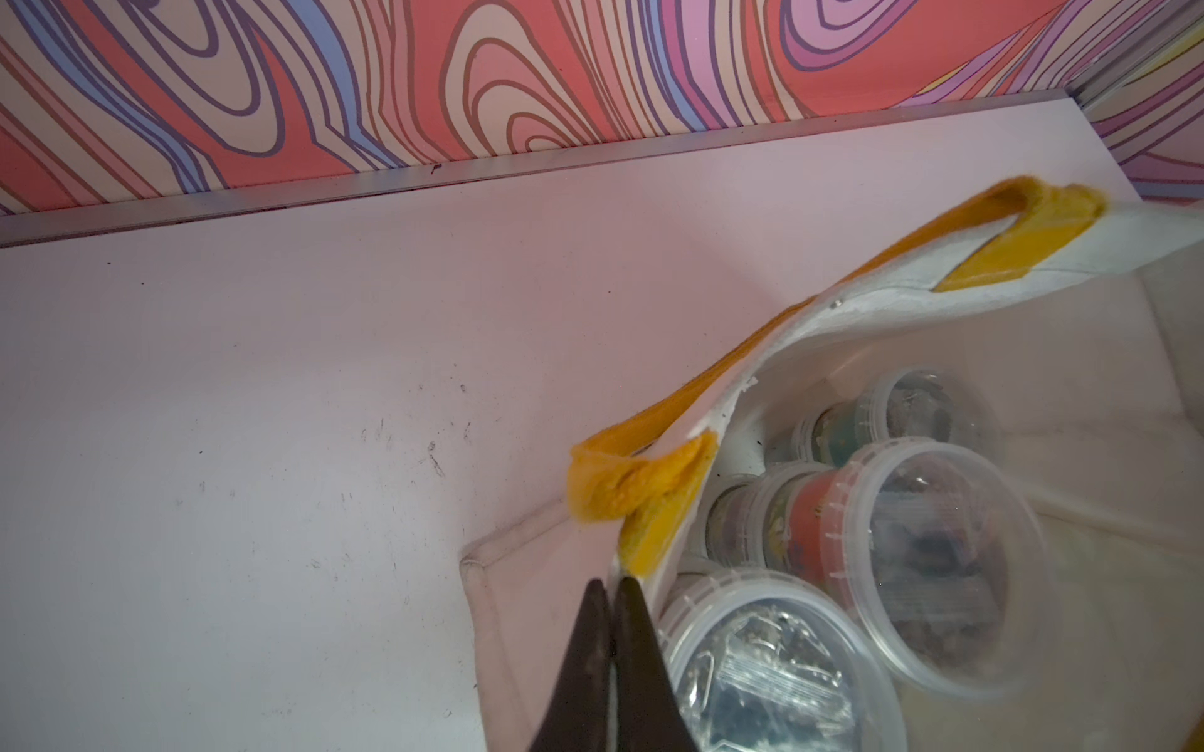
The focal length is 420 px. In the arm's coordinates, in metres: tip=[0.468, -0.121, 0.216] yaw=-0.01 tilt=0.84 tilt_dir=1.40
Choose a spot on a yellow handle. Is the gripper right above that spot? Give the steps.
Yellow handle: pixel (629, 487)
Spot straight below the gripper: (551, 560)
Offset right in the picture ≈ 0.004 m
Offset up in the picture ≈ 0.024 m
Picture right, in the arm's axes = (cos(yaw), sin(yaw)) = (cos(-0.01), sin(-0.01)) = (1.000, -0.010)
Picture up, in the arm's axes = (-sin(yaw), cos(yaw)) = (0.010, 1.000)
Move = offset right × picture right + offset up × picture up = 0.004 × (1.000, -0.010) + 0.024 × (0.010, 1.000) = (0.004, 0.024) m
Goal = tip + move = (0.468, -0.121) + (0.004, 0.024) = (0.472, -0.097) m
Distance to move = √(0.004² + 0.024²) = 0.024 m
Lined up (within 0.02 m)? 0.024 ≥ 0.02, so no
